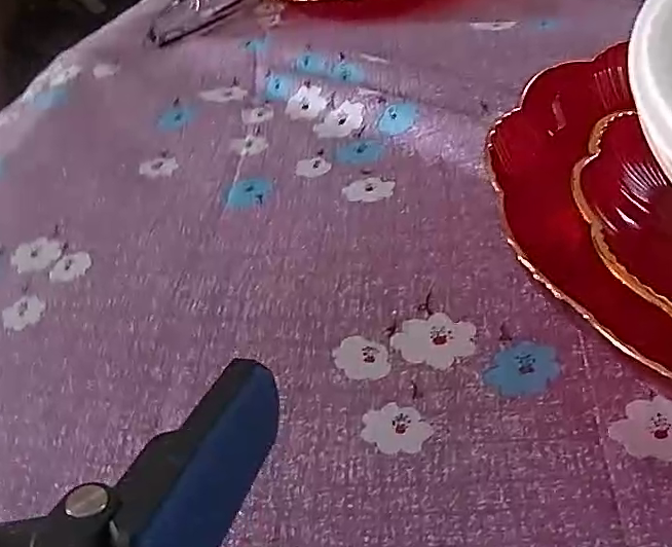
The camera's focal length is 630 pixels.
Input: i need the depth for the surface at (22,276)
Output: 25.5 cm
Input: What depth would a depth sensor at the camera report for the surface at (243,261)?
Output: 24.6 cm
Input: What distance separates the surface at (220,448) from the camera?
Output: 9.6 cm
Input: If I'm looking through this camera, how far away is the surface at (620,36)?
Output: 34.3 cm
